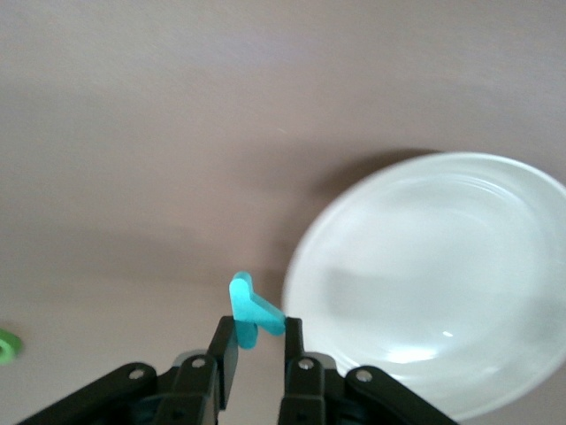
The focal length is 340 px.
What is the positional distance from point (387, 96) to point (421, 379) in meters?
0.207

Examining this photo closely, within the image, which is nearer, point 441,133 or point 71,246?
point 441,133

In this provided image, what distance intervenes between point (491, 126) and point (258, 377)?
9.50 inches

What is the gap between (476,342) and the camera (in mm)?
248

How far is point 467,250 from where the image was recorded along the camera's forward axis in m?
0.226

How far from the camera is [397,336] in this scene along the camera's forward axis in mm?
248

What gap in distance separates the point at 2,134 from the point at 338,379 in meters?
0.236

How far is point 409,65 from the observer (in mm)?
195

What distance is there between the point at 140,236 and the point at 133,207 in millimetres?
21

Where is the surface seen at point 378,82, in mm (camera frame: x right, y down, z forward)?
(54, -76, 198)

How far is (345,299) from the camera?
0.776 feet

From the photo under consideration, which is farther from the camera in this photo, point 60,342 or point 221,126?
point 60,342

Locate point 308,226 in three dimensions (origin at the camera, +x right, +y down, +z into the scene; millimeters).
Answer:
(15, 8, 226)

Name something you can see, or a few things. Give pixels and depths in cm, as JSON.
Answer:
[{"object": "beige plate", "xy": [432, 283], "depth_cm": 23.4}]

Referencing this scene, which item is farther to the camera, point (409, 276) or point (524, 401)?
point (524, 401)

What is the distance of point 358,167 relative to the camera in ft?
0.701

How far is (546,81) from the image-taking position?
0.198 m

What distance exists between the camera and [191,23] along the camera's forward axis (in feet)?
0.616
